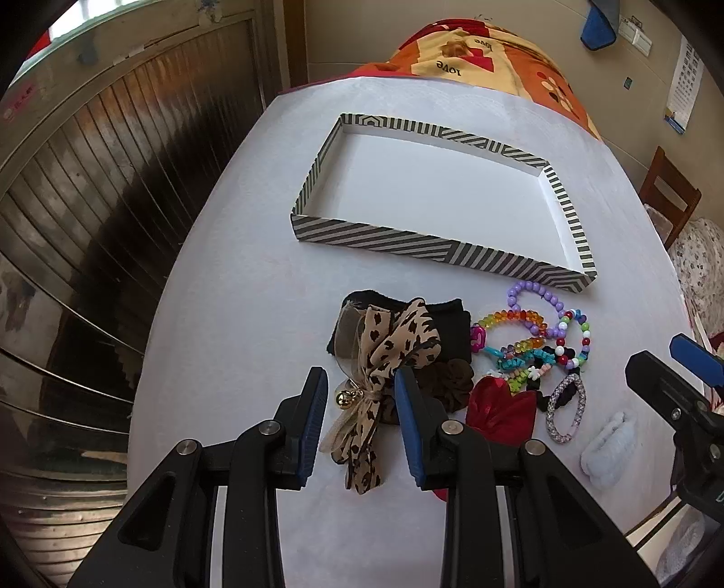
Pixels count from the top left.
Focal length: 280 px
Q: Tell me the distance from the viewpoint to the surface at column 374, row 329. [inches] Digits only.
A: 6.3
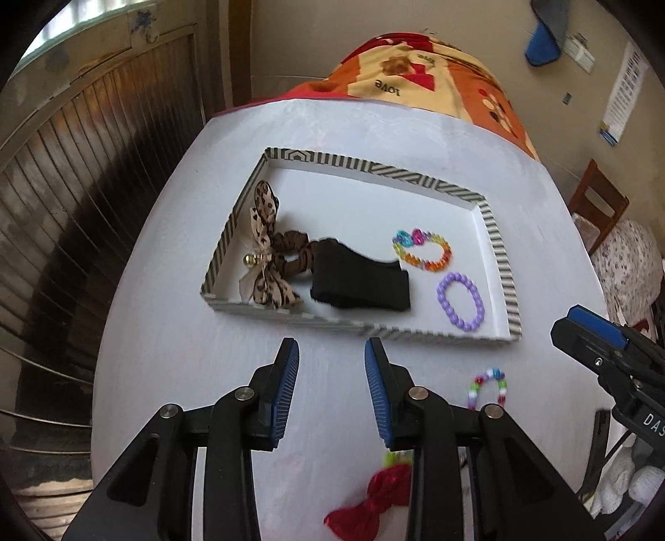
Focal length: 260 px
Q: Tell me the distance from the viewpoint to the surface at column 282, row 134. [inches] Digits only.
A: 13.9
